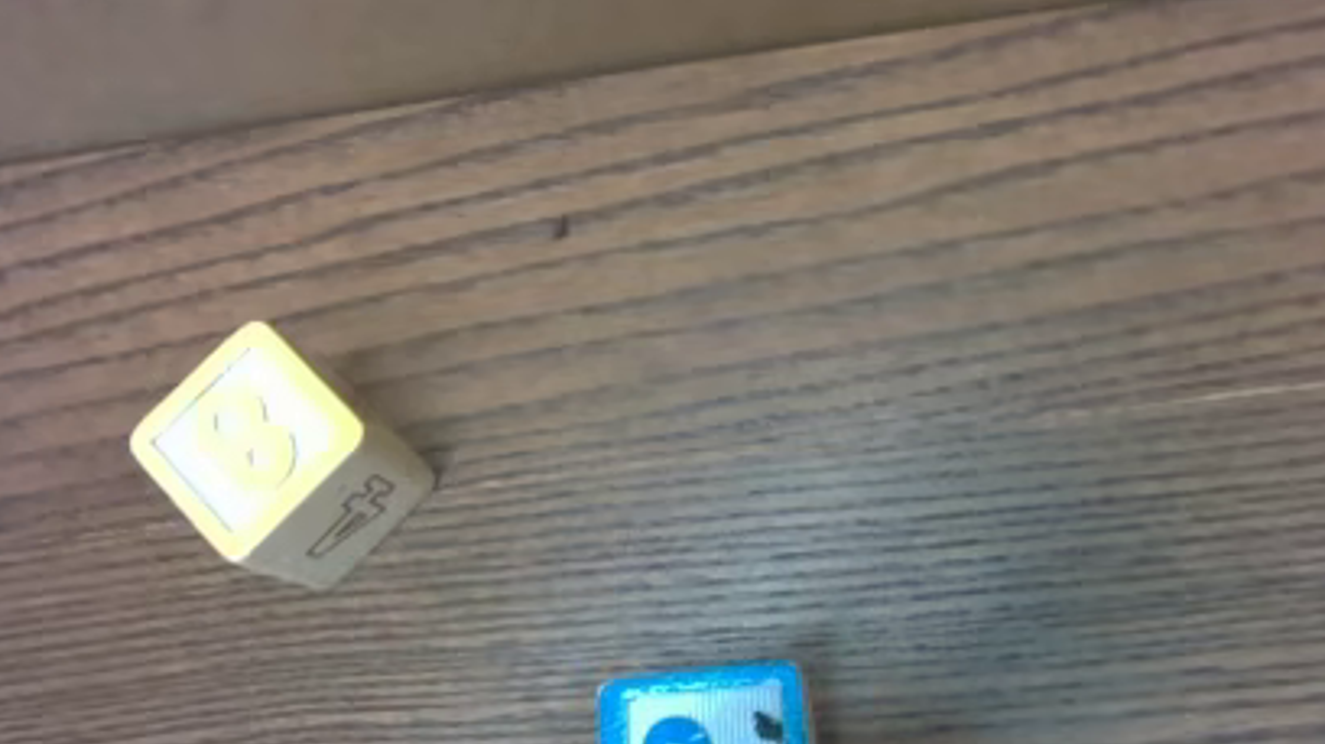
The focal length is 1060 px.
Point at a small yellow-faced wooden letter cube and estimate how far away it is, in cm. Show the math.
Pixel: (297, 482)
Edge pixels: (192, 377), (366, 552)
Span in pixels = sqrt((366 - 192)^2 + (552 - 377)^2) = 247 px
True span: about 4.1 cm
Depth = focal length * true span / span in pixels = 1060 * 4.1 / 247 = 17.6 cm
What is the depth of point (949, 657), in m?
0.182
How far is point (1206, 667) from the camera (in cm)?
17.7
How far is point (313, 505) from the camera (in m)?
0.169
